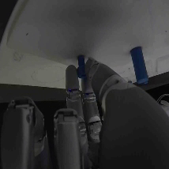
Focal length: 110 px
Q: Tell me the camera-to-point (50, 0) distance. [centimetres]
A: 6.6 centimetres
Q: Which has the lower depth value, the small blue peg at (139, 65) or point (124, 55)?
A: the small blue peg at (139, 65)
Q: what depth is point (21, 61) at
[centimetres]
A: 12.9 centimetres
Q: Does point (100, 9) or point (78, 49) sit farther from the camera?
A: point (78, 49)
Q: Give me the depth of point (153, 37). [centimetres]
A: 12.3 centimetres
